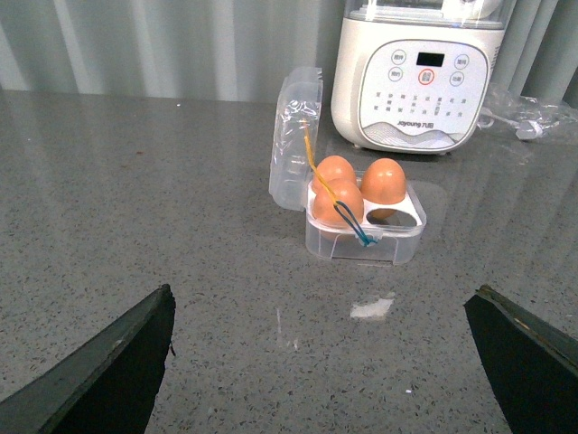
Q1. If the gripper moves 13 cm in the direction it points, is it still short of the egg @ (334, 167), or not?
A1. Yep.

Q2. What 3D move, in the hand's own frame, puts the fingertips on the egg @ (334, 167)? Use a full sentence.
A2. It's 3.3 cm to the right, 5.0 cm down and 22.7 cm forward.

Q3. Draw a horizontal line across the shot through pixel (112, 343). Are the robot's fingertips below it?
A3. Nope.

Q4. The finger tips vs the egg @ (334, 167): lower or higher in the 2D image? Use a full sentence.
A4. The finger tips are lower in the 2D image.

